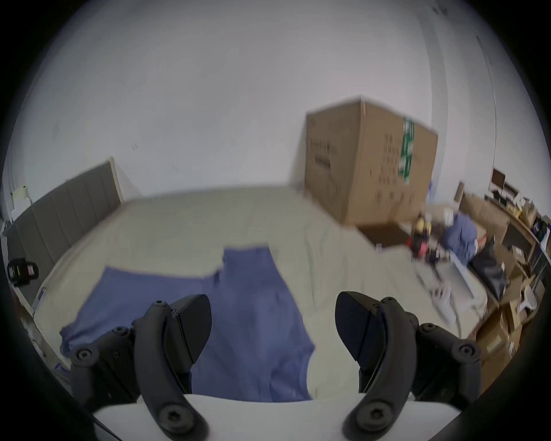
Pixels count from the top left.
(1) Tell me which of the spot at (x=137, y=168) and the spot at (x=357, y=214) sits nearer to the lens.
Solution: spot at (x=357, y=214)
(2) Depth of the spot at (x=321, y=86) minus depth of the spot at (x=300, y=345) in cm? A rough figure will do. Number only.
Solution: 57
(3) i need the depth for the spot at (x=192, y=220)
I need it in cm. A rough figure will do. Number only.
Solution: 68
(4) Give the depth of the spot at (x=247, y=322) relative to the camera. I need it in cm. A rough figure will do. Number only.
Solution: 31
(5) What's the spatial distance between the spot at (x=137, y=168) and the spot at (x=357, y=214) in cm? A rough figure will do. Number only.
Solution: 146
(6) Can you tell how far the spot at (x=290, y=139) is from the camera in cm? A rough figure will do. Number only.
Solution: 101
